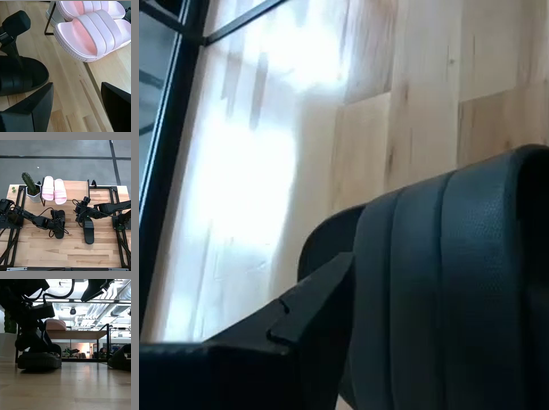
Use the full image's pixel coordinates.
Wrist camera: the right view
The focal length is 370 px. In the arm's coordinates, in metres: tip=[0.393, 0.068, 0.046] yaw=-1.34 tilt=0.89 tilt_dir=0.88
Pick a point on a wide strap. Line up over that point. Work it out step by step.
Wide strap: pixel (484, 262)
Spot straight below the gripper: (429, 272)
Error right in the picture ≈ 0.021 m
Error up in the picture ≈ -0.001 m
Picture right, in the arm's axes = (cos(yaw), sin(yaw)) = (cos(-1.34), sin(-1.34)) = (0.229, -0.973)
Picture up, in the arm's axes = (-sin(yaw), cos(yaw)) = (0.973, 0.229)
Move = error right × picture right + error up × picture up = 0.021 × (0.229, -0.973) + (-0.001) × (0.973, 0.229) = (0.004, -0.021) m
Goal = tip + move = (0.393, 0.068) + (0.004, -0.021) = (0.397, 0.047) m
Length of the move = √(0.004² + (-0.021)²) = 0.021 m
Already lined up (within 0.02 m)? 0.021 ≥ 0.02, so no
